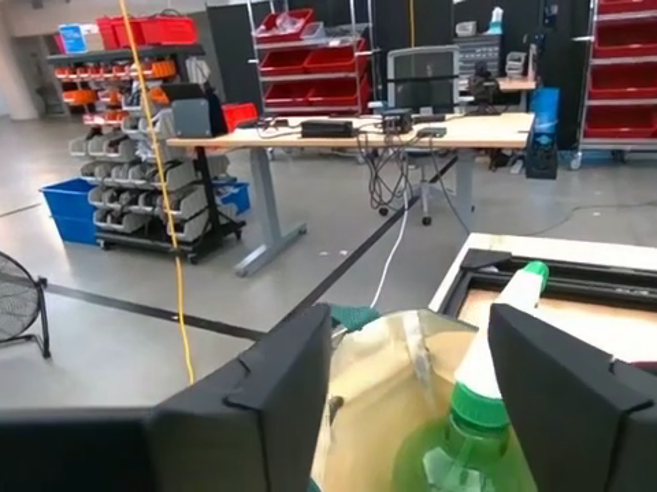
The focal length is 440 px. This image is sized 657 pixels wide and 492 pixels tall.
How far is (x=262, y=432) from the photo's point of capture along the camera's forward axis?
0.061 metres

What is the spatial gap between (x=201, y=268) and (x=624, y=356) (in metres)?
2.610

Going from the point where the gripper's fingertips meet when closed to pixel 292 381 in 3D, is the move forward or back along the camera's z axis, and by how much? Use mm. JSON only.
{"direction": "back", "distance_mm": 34}

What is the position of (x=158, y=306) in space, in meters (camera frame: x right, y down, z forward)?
(-0.887, 0.321, 2.418)

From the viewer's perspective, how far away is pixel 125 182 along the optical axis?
2.814m

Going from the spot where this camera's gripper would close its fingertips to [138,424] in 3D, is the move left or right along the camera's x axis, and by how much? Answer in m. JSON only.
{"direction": "left", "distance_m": 0.037}

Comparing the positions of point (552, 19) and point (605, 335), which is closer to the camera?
point (605, 335)

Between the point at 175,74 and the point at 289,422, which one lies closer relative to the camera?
the point at 289,422

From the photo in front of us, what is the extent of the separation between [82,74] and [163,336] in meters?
1.681

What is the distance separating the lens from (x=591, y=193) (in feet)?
10.697

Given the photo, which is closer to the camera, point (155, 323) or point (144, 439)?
point (144, 439)

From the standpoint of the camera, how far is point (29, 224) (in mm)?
3855

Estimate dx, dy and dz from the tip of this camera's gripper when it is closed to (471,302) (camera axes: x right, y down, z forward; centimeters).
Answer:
(15.5, 5.0, 42.2)

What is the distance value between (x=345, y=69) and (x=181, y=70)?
8.313ft

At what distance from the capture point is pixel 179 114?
239.6 cm

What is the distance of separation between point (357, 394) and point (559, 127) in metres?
4.556

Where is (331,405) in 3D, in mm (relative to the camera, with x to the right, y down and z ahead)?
(2, 85, 235)

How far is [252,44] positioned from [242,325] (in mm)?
4083

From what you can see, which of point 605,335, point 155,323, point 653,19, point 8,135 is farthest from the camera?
point 8,135

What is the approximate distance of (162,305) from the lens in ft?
7.973

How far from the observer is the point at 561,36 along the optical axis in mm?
3785

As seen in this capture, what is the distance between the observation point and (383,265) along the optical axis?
257.2 cm

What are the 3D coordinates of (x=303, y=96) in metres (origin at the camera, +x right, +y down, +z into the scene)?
(-0.275, -1.697, 5.086)

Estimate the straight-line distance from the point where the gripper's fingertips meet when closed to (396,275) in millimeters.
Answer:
2372

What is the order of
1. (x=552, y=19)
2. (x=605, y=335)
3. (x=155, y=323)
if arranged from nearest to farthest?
(x=605, y=335), (x=155, y=323), (x=552, y=19)

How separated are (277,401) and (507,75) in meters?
4.837

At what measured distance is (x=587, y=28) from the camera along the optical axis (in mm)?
3650
